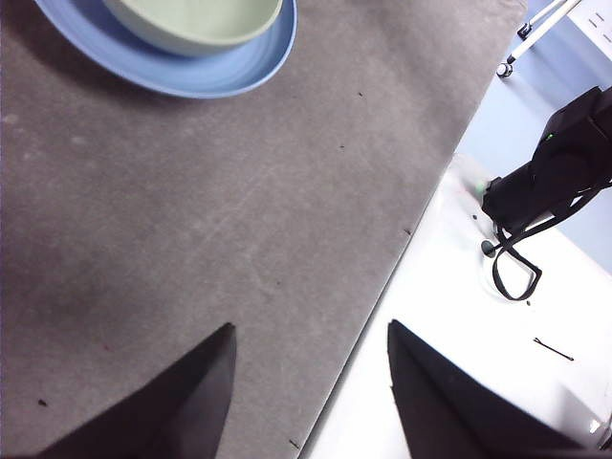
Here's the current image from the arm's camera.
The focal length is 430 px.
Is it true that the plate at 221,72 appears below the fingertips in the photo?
No.
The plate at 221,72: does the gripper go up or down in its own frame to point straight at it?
Move up.
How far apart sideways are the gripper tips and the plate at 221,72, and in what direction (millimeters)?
From here, 84 mm to the left.
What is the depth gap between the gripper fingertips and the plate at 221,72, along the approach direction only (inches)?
12.4 in more.
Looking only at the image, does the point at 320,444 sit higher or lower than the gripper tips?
In the image, the point at 320,444 appears lower than the gripper tips.
